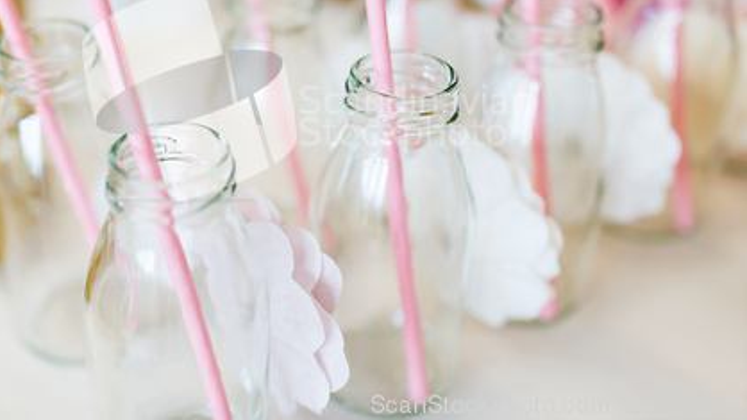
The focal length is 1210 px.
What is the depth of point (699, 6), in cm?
52.4
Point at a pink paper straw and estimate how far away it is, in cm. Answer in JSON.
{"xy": [385, 86], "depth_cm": 40.1}
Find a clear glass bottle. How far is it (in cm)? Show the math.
Position in the image: (372, 231)
Edges: (376, 413), (401, 52)
Size in pixels = √((401 - 376)² + (413 - 52)²) = 362 px
Physical size ≈ 12.9 cm
Depth = focal length × physical size / size in pixels = 1210 × 12.9 / 362 = 43.1 cm
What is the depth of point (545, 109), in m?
0.48
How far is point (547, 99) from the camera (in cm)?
47.8
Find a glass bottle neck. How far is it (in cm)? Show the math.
Position in the image: (181, 172)
Edges: (108, 195), (231, 156)
Size in pixels = √((231 - 108)² + (195 - 156)²) = 129 px
Physical size ≈ 4.0 cm
Depth = focal length × physical size / size in pixels = 1210 × 4.0 / 129 = 37.5 cm
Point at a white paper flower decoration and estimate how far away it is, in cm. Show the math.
Position in the image: (297, 310)
Edges: (258, 192), (320, 411)
Size in pixels = √((320 - 258)² + (411 - 192)²) = 228 px
Physical size ≈ 7.7 cm
Depth = focal length × physical size / size in pixels = 1210 × 7.7 / 228 = 40.9 cm
